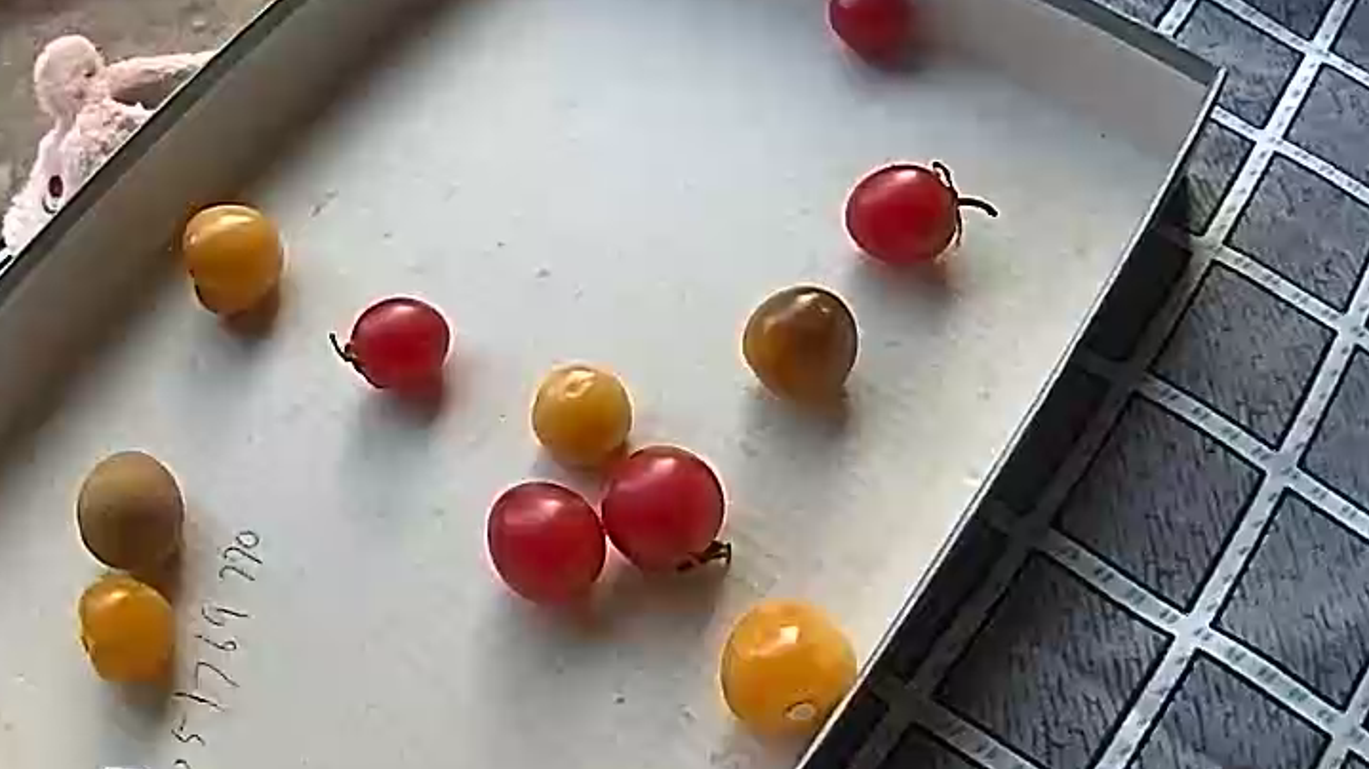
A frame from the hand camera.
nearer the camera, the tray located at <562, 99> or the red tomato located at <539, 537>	The red tomato.
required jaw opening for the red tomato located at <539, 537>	22 mm.
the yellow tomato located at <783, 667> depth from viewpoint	198 mm.
